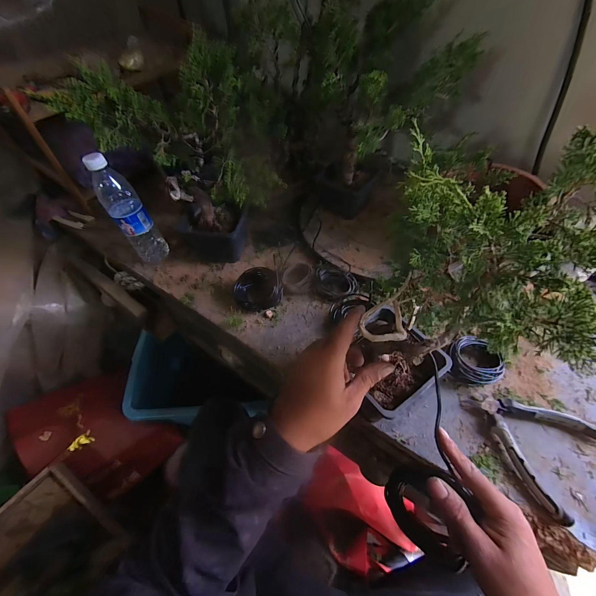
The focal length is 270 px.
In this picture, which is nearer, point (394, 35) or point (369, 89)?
point (369, 89)

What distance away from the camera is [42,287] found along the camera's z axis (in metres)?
0.686

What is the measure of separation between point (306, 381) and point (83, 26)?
43.44 inches

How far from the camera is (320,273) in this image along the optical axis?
0.516m

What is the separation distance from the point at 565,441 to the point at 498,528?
0.634ft

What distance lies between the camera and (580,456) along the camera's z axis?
34.1 cm

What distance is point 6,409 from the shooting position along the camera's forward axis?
0.708m

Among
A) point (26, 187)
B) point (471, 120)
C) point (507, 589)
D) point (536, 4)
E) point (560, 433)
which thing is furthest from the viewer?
point (26, 187)

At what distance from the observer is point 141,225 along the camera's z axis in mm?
538

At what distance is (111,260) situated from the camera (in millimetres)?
630

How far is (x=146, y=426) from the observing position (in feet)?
2.421

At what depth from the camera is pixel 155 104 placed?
0.449 m

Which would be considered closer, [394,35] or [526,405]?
[526,405]

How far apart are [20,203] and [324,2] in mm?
887

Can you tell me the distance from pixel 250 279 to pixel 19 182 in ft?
2.399

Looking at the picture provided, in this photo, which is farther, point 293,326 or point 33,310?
point 33,310

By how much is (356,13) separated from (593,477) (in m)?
0.770

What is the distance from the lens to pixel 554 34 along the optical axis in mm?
459

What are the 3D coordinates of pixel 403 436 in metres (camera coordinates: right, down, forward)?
(0.140, 0.183, 0.363)

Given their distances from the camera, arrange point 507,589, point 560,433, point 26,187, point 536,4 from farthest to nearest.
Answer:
point 26,187 → point 536,4 → point 560,433 → point 507,589

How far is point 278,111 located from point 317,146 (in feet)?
1.047

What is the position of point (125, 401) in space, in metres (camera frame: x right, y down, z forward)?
(-0.436, 0.262, 0.695)

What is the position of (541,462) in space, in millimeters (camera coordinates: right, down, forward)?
(301, 203, 340)
